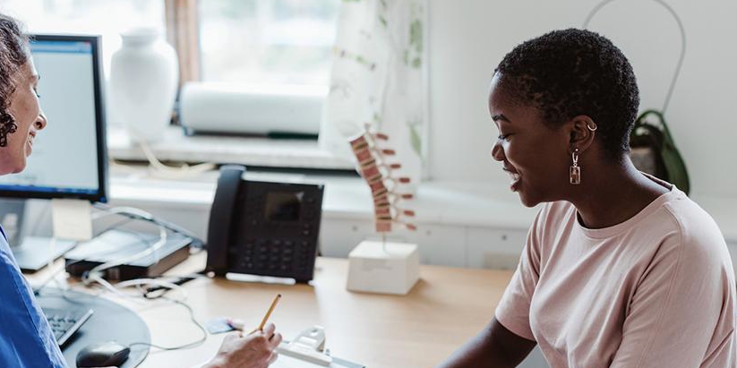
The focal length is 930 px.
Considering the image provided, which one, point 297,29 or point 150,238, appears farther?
point 297,29

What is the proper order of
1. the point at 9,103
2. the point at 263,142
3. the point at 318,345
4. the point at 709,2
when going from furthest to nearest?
the point at 263,142
the point at 709,2
the point at 318,345
the point at 9,103

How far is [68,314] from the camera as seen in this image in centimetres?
171

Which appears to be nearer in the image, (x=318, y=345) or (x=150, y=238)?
(x=318, y=345)

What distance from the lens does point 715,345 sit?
48.6 inches

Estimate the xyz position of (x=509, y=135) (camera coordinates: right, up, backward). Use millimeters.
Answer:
(196, 67, -1299)

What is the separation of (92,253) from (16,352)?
943 millimetres

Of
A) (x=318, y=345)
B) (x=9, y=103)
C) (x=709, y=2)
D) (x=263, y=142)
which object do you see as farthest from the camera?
(x=263, y=142)

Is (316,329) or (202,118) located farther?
(202,118)

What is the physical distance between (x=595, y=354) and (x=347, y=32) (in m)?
1.18

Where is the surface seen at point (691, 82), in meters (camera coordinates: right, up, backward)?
(0.75, 0.23, -2.18)

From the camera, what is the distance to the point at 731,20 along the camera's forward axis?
7.01 ft

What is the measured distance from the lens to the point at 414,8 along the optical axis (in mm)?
2251

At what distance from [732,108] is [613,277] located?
107 cm

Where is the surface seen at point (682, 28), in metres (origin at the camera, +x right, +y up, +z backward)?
(0.72, 0.36, -2.16)

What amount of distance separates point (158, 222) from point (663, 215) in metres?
1.23

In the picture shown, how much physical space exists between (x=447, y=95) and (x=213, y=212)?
694mm

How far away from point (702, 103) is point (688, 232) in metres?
1.07

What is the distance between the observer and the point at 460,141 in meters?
2.37

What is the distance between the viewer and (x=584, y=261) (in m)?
1.34

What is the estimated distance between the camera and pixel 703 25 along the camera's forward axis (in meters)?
2.15

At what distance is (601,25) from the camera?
87.0 inches

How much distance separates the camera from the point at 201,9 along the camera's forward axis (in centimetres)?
271
